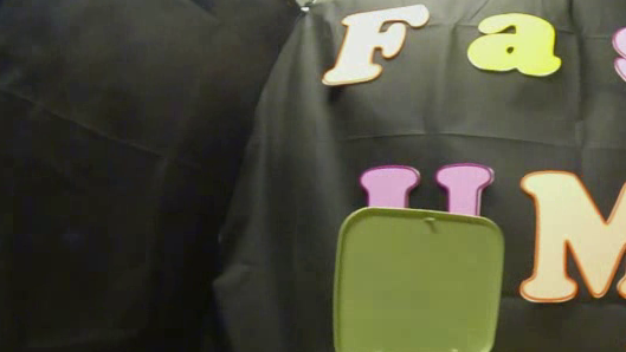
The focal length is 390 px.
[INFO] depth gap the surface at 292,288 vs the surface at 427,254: 52cm.
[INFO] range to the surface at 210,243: 86cm.
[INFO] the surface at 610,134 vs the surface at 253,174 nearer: The surface at 610,134.
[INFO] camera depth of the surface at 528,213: 64cm.
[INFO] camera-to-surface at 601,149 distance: 61cm.
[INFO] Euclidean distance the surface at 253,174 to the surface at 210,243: 22cm.
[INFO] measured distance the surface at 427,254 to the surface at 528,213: 42cm.
